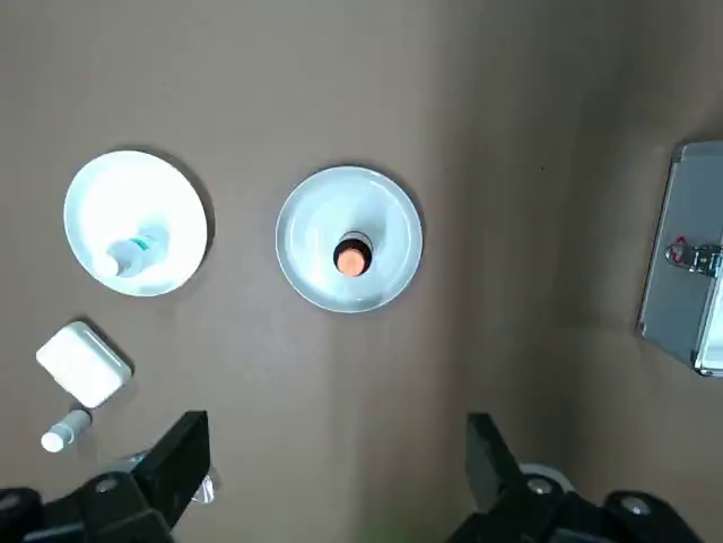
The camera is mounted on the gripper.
(1) For the next grasp on the gray plate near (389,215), shift left or shift right?
Solution: right
(2) Please report the distance between the lens and the iodophor.
Solution: Looks like 18.5 inches.
(3) Would the gray plate remain out ahead of the end effector after it moves 24 inches forward?
Solution: no
